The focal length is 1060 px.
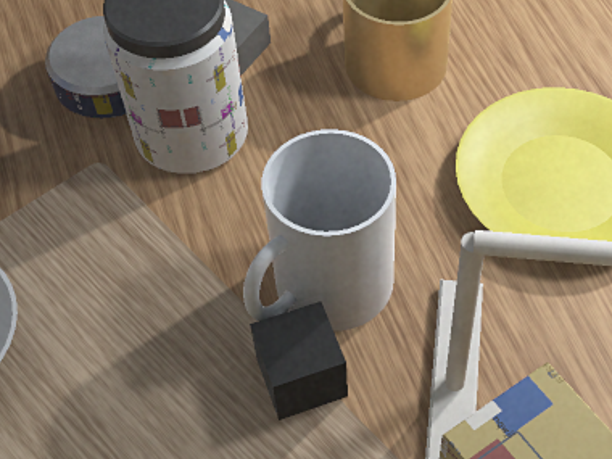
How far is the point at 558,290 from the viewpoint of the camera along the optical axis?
0.733m

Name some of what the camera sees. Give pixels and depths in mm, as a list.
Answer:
- mug [327,200]: 736 mm
- jar [176,66]: 713 mm

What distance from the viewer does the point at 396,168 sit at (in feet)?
2.636

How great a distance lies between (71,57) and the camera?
0.838 metres

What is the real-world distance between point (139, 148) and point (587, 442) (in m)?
0.467

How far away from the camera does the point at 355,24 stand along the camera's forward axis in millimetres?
798

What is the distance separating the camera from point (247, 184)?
0.802 metres

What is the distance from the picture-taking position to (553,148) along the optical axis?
802mm

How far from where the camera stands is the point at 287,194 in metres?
0.708

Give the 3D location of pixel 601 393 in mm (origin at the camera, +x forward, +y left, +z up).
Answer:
(685, -196, -109)

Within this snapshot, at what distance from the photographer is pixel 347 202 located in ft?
2.411

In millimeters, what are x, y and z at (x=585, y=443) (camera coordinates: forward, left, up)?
(443, -120, -92)
